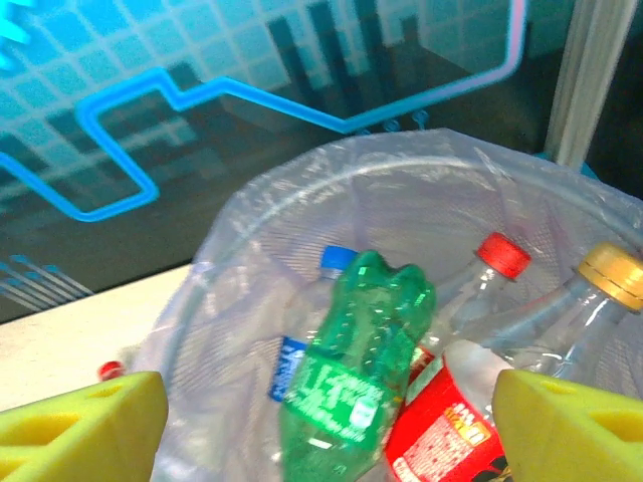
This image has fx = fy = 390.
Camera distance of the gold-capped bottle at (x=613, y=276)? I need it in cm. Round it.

17 cm

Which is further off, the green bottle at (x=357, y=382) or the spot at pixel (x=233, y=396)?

The spot at pixel (x=233, y=396)

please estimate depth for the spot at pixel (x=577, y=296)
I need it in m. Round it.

0.18 m

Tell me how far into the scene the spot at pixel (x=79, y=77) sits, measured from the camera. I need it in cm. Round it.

39 cm

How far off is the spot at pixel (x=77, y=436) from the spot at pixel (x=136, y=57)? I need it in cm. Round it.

41 cm

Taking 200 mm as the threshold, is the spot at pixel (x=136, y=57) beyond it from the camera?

Yes

